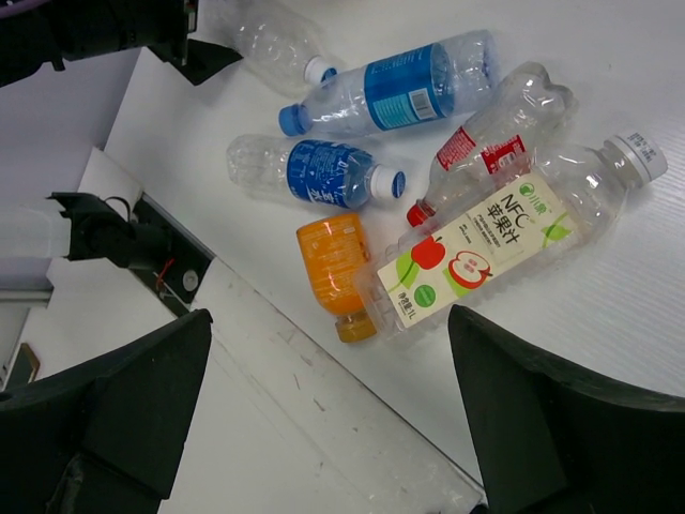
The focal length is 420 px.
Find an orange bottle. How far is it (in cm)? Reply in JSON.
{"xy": [334, 241], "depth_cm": 37.9}
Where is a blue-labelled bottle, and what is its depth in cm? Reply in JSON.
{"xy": [443, 79], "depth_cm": 34.8}
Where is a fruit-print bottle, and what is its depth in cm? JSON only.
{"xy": [560, 198], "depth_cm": 27.4}
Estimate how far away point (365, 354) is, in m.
0.429
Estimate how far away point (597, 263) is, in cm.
32.5
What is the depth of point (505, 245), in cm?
28.7
